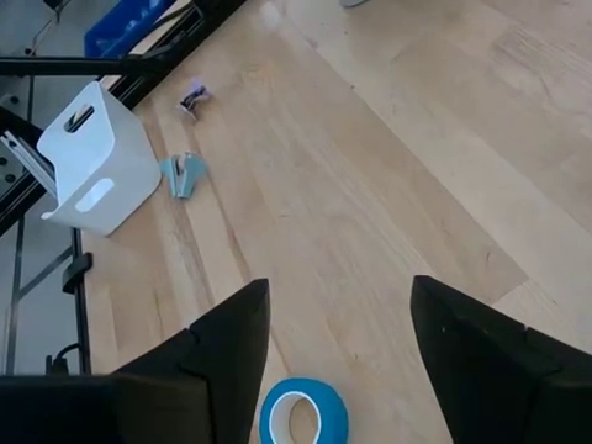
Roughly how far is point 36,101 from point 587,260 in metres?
4.045

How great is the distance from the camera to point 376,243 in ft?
1.084

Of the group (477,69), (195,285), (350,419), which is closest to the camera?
(350,419)

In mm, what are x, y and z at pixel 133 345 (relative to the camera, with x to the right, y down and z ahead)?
(-177, 135, 434)

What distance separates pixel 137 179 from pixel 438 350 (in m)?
0.479

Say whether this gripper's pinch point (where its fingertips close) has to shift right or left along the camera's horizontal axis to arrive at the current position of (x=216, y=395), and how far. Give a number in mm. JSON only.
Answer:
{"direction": "left", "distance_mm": 24}

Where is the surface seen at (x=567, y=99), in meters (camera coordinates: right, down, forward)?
(0.203, -0.092, 0.294)

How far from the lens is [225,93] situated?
53.7 cm

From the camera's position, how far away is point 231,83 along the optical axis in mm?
539

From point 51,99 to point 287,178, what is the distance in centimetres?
352.8

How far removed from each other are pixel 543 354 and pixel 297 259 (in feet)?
1.003

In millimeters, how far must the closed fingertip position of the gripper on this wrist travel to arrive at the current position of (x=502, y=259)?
212

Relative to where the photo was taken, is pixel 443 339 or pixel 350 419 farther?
pixel 350 419

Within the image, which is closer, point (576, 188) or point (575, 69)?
point (576, 188)

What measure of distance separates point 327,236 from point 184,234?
0.189 metres

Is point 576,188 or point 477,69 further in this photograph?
point 477,69

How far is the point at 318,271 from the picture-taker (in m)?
0.348

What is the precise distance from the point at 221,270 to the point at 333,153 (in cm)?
16.4

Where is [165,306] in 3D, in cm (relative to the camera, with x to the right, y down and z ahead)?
(-14.1, 9.2, 43.2)

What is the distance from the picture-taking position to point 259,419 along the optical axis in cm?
29.6

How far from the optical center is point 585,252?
0.250 meters

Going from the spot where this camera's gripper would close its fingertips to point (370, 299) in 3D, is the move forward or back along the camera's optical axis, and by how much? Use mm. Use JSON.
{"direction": "forward", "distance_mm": 205}

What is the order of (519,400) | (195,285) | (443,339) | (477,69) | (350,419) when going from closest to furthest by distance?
(519,400), (443,339), (350,419), (477,69), (195,285)

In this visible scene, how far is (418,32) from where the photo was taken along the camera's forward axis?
0.399 m

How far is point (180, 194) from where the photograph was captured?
1.564 ft

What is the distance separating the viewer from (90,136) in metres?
0.567

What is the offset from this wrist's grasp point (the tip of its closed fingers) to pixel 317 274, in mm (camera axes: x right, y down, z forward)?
(7, 27, 240)
